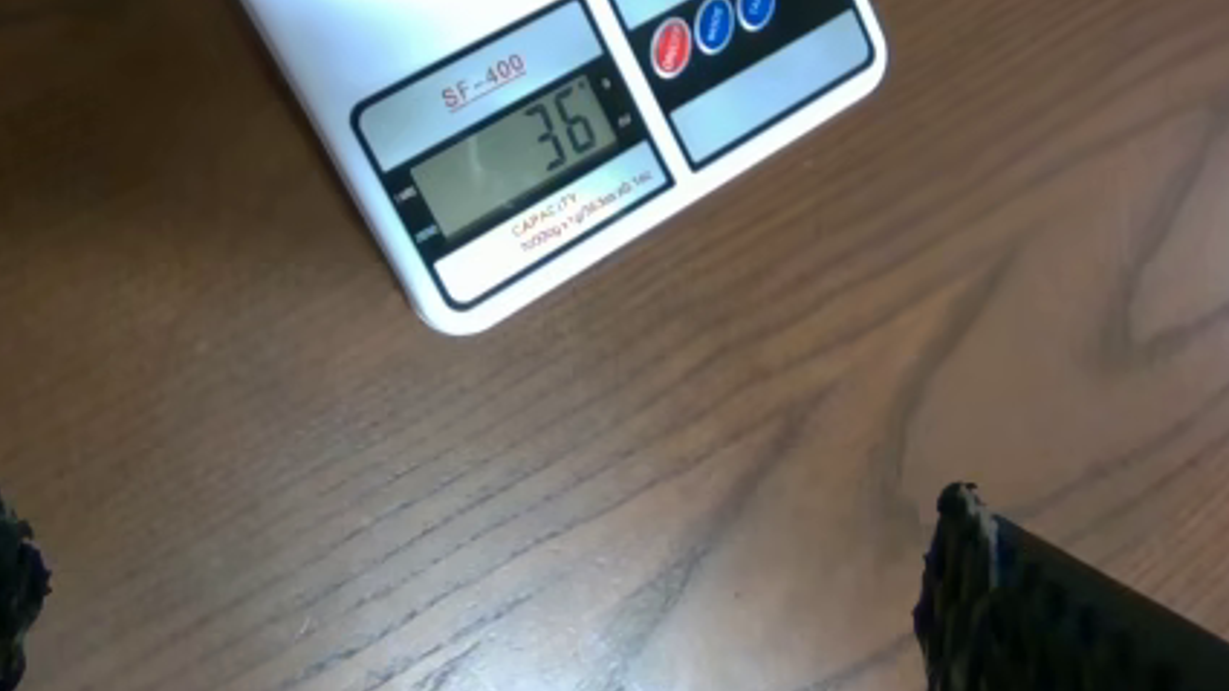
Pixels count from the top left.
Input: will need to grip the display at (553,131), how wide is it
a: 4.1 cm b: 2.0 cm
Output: b
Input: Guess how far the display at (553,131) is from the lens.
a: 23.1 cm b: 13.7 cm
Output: a
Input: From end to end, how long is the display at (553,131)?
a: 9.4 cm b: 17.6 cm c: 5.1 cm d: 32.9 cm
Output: c
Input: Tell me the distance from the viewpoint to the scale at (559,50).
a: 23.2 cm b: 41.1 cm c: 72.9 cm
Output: a
